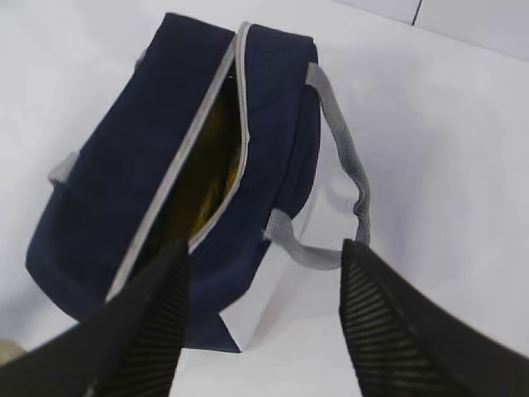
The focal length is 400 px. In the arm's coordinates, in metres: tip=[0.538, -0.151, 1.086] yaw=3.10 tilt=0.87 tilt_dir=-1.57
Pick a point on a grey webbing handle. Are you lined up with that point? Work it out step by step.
Grey webbing handle: pixel (279, 231)
Where the gripper would land if lowered straight down: (274, 340)
Gap right in the image: about 0.006 m
Gap up in the image: about 0.044 m
Image right, in the arm's axes = (cos(yaw), sin(yaw)) = (cos(3.10), sin(3.10)) = (-0.999, 0.042)
Image up, in the arm's axes = (-sin(yaw), cos(yaw)) = (-0.042, -0.999)
Move = gap right * image right + gap up * image up = 0.006 * (-0.999, 0.042) + 0.044 * (-0.042, -0.999) = (-0.008, -0.044) m
Goal = tip + move = (0.538, -0.151) + (-0.008, -0.044) = (0.530, -0.195) m
Distance to move = sqrt((-0.008)^2 + (-0.044)^2) = 0.045 m
Lined up (within 0.02 m)? 0.045 >= 0.02, so no
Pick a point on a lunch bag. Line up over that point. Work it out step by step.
Lunch bag: pixel (249, 136)
Where the gripper would land if lowered straight down: (274, 340)
Gap right in the image: about -0.010 m
Gap up in the image: about 0.106 m
Image right, in the arm's axes = (cos(yaw), sin(yaw)) = (cos(3.10), sin(3.10)) = (-0.999, 0.042)
Image up, in the arm's axes = (-sin(yaw), cos(yaw)) = (-0.042, -0.999)
Move = gap right * image right + gap up * image up = -0.010 * (-0.999, 0.042) + 0.106 * (-0.042, -0.999) = (0.006, -0.106) m
Goal = tip + move = (0.538, -0.151) + (0.006, -0.106) = (0.544, -0.257) m
Distance to move = sqrt(0.006^2 + (-0.106)^2) = 0.106 m
Lined up before the move (within 0.02 m)? 0.106 >= 0.02, so no
